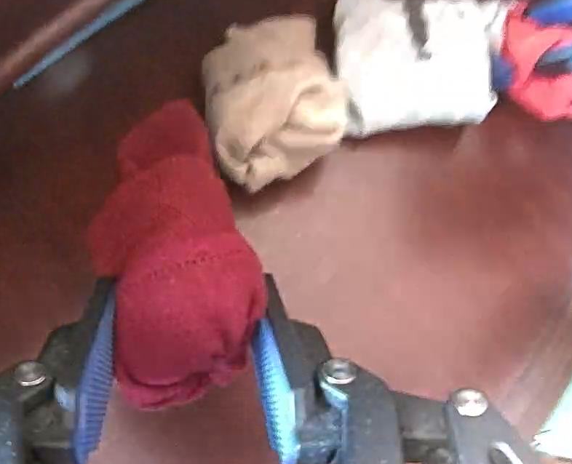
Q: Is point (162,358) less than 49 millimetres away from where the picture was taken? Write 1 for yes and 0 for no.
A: 0
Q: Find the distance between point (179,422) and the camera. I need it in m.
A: I'd estimate 0.144 metres.
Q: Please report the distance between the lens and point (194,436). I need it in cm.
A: It's about 14.4 centimetres away.
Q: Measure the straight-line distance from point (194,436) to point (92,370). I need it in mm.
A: Close to 80 millimetres.
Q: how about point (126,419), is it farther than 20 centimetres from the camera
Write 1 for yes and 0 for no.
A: 0
